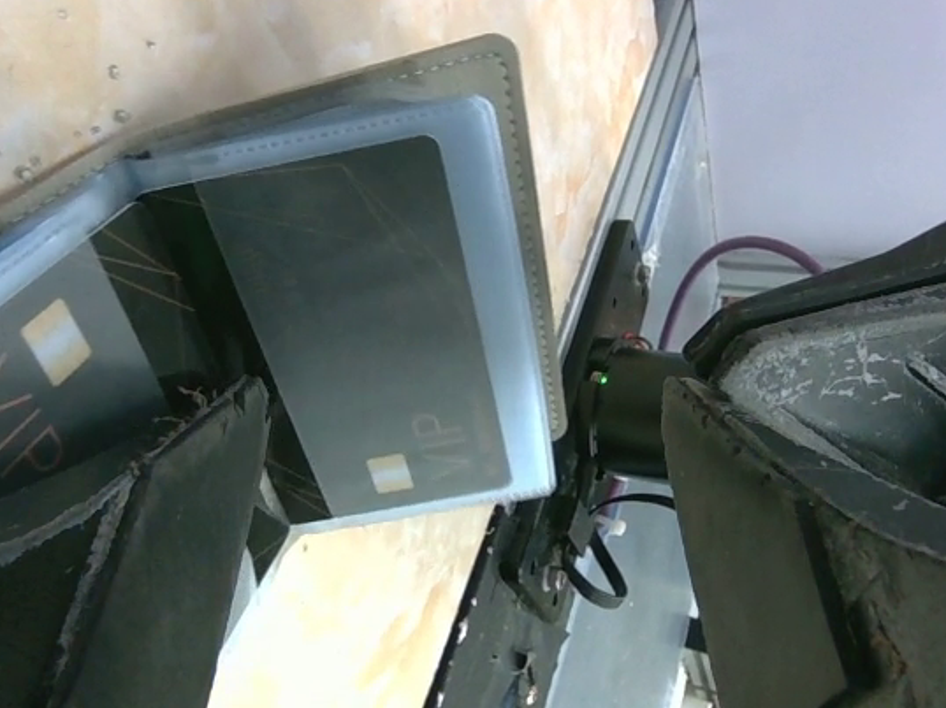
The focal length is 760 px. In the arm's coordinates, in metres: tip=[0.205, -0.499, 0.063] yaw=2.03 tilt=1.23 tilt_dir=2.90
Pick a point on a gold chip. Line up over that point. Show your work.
Gold chip: at (389, 475)
Where the gripper would land: (462, 395)
Error right in the picture ≈ 0.001 m
Error up in the picture ≈ -0.018 m
Picture right, in the arm's axes = (cos(yaw), sin(yaw)) = (cos(2.03), sin(2.03)) = (-0.443, 0.896)
Picture up, in the arm's axes = (-sin(yaw), cos(yaw)) = (-0.896, -0.443)
Move = error right × picture right + error up × picture up = 0.001 × (-0.443, 0.896) + (-0.018) × (-0.896, -0.443) = (0.016, 0.009) m
New position = tip + move = (0.205, -0.499) + (0.016, 0.009) = (0.221, -0.490) m
Length of the move = √(0.016² + 0.009²) = 0.018 m
Lined up to begin with (within 0.02 m)? 0.018 < 0.02, so yes
